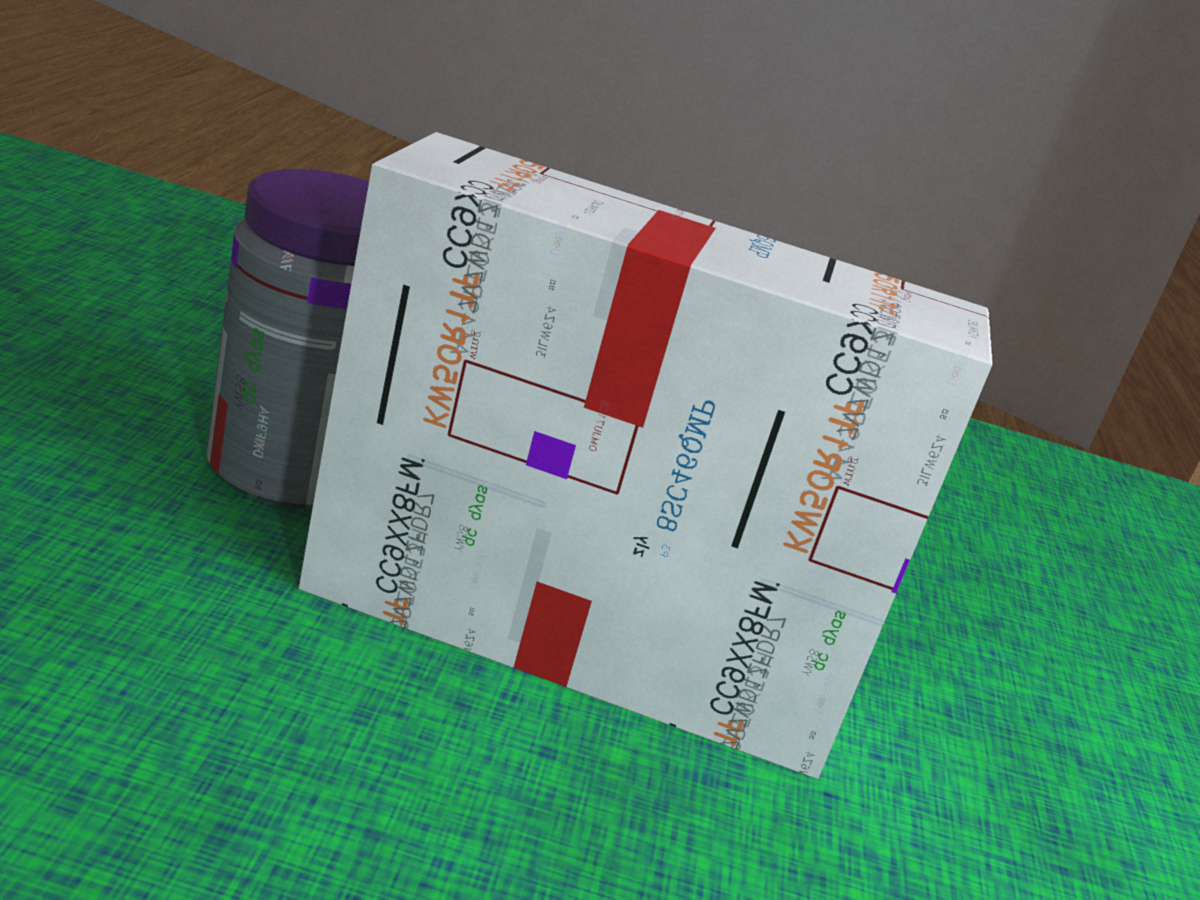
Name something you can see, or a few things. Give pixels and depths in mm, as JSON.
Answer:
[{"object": "box", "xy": [632, 445], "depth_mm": 432}]

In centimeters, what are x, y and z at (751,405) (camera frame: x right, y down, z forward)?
(4.8, -1.4, 41.6)

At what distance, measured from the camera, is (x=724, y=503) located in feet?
1.42

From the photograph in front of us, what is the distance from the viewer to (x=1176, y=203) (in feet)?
10.11

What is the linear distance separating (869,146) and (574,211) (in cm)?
318.4

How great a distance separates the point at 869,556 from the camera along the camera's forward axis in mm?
427

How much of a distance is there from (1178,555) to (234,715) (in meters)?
0.52

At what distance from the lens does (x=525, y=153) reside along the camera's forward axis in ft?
13.21

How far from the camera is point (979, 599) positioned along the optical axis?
24.10 inches

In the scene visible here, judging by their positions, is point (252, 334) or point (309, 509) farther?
point (309, 509)

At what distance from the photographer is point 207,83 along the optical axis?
4283 mm

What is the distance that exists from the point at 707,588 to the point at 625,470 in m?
0.05

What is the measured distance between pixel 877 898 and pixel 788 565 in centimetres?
10.9

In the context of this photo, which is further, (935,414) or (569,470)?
(569,470)

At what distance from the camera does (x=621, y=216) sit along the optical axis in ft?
1.41

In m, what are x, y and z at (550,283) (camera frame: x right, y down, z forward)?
(-0.016, -0.053, 0.416)

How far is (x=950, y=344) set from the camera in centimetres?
39.7

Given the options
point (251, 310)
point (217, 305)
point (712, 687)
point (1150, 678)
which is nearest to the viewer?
point (712, 687)
